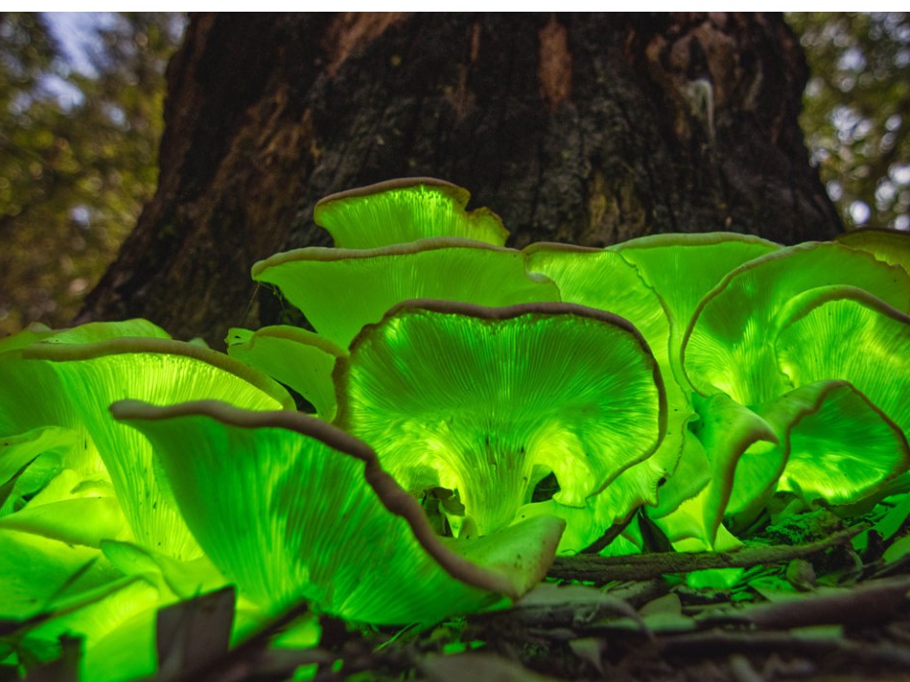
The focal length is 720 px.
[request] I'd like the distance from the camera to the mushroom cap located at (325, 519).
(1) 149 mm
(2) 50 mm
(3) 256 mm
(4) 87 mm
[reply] 3
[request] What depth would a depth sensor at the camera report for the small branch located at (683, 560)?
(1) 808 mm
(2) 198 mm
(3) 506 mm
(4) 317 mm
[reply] 4
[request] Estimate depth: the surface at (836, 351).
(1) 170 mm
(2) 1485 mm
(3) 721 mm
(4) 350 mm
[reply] 4
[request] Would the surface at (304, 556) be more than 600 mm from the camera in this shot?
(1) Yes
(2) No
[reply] 2
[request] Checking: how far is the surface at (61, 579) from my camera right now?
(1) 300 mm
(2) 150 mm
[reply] 1
